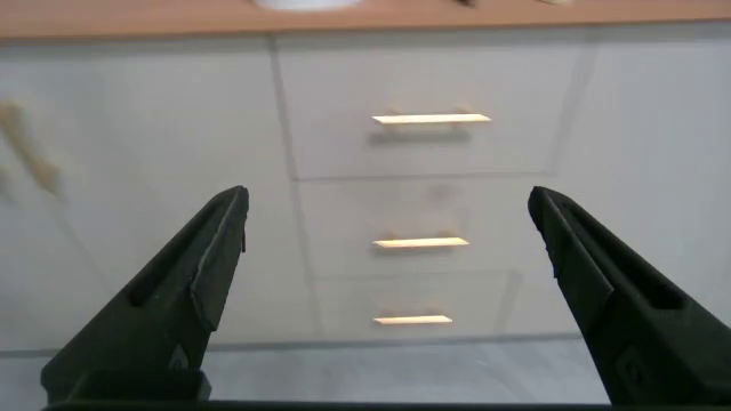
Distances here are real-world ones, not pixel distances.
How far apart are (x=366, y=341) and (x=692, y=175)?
0.714 meters

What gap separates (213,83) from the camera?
47.0 cm

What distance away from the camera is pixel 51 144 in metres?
0.523

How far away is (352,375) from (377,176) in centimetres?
51.8

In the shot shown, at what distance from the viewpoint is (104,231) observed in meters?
0.633

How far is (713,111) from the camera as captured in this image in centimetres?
51.5

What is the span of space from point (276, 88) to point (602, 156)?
1.583ft

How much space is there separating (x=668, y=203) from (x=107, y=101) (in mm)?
862

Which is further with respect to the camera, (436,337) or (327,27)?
(436,337)

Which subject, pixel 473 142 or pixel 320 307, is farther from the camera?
pixel 320 307

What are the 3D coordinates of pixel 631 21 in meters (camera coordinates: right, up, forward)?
(0.307, 0.209, 0.425)

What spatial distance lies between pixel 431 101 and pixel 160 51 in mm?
336

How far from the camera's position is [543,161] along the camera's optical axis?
1.836ft

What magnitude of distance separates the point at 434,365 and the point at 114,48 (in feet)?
2.728

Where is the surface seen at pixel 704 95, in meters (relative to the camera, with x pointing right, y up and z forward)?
(0.459, 0.145, 0.499)

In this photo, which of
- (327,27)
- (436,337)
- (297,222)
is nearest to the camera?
(327,27)

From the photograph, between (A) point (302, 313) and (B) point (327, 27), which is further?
(A) point (302, 313)

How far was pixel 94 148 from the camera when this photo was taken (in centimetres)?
52.9

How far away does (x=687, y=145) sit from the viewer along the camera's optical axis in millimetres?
549

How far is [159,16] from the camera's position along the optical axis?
40.3 centimetres

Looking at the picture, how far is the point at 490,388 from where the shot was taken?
815 millimetres

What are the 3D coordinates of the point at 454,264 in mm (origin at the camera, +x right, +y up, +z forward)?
(168, -112, 690)

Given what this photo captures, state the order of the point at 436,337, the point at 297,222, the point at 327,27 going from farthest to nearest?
the point at 436,337 → the point at 297,222 → the point at 327,27
